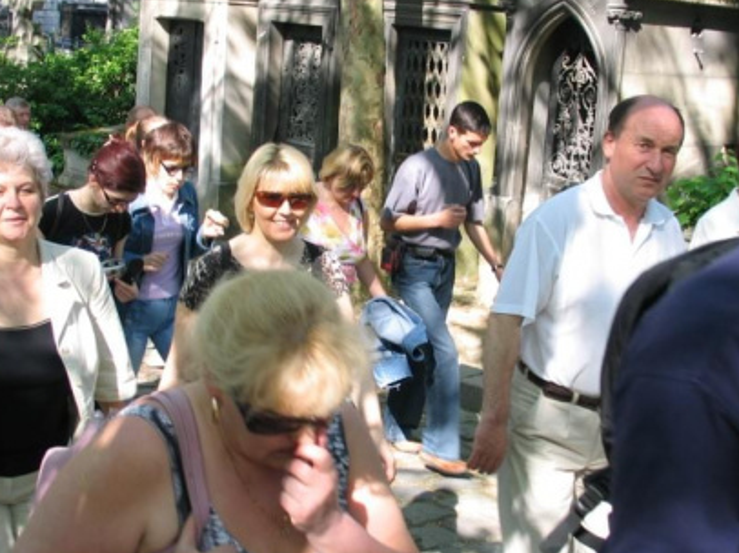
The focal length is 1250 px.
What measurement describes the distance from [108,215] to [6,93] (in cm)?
1693

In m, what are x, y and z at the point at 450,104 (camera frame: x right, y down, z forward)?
(0.79, -1.67, 12.15)

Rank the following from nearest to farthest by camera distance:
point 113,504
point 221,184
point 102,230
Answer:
point 113,504 < point 102,230 < point 221,184

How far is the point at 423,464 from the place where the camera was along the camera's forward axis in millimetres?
6945

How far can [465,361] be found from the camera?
9447 mm

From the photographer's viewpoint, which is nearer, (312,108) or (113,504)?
(113,504)

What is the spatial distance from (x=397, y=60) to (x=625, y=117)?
8597 mm

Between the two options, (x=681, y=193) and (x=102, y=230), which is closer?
(x=102, y=230)

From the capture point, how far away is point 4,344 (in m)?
3.90

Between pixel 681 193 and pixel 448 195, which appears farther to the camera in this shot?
pixel 681 193

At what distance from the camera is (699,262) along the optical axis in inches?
89.3

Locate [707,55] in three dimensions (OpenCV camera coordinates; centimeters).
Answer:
(283, -185, 1043)

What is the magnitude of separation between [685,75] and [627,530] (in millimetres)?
8834

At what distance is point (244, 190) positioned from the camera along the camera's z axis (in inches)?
189

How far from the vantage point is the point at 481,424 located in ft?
13.7

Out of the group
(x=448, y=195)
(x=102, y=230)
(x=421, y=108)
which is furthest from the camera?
(x=421, y=108)

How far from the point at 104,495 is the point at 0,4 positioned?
142 feet

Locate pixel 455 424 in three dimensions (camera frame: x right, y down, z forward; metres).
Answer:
(0.48, 0.81, 6.86)

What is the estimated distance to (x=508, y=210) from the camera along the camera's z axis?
11076 millimetres

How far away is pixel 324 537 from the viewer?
2322 millimetres

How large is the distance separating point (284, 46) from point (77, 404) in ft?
36.2

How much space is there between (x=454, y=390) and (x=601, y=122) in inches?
158

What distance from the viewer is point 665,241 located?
430cm
